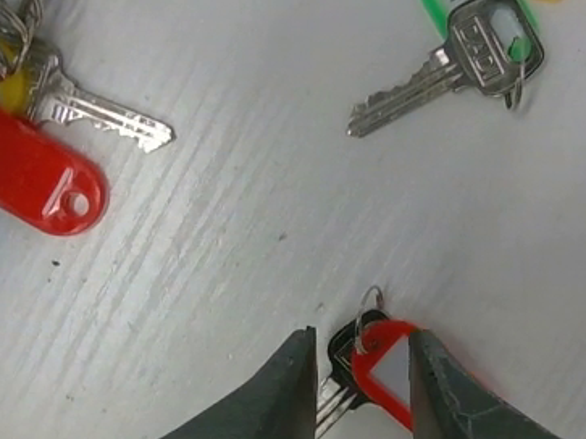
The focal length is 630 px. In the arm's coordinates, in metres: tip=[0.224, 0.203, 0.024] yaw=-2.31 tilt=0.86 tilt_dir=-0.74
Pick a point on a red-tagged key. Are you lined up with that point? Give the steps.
Red-tagged key: at (10, 163)
Going straight down, the gripper lands at: (364, 333)
Gap right in the image ~ -0.090 m
Gap up in the image ~ 0.044 m
Image right, in the arm's axes = (cos(yaw), sin(yaw)) = (cos(-2.31), sin(-2.31)) = (-0.674, -0.739)
Image up, in the arm's axes = (-sin(yaw), cos(yaw)) = (0.739, -0.674)
Move = gap right * image right + gap up * image up = -0.090 * (-0.674, -0.739) + 0.044 * (0.739, -0.674) = (0.093, 0.037) m
Goal = tip + move = (0.224, 0.203) + (0.093, 0.037) = (0.317, 0.240) m
Distance to move = sqrt(0.093**2 + 0.037**2) = 0.100 m
Lined up (within 0.02 m)? 0.100 >= 0.02, so no
